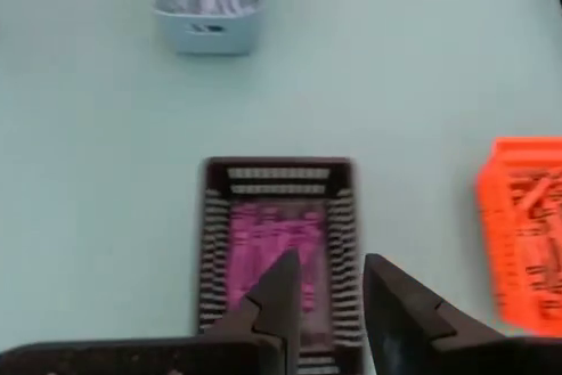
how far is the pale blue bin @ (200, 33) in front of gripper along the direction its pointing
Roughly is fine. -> 27 centimetres
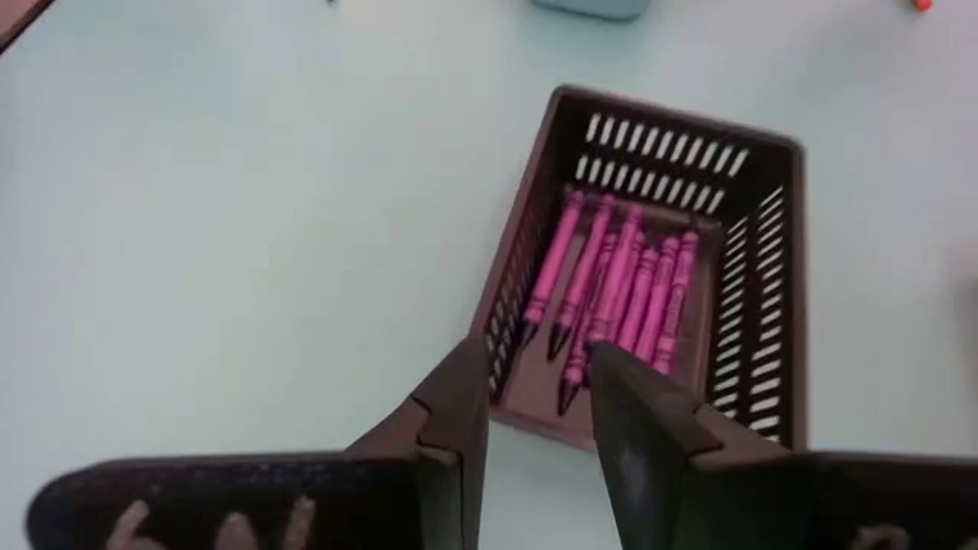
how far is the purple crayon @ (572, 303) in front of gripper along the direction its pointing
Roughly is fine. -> 10 centimetres
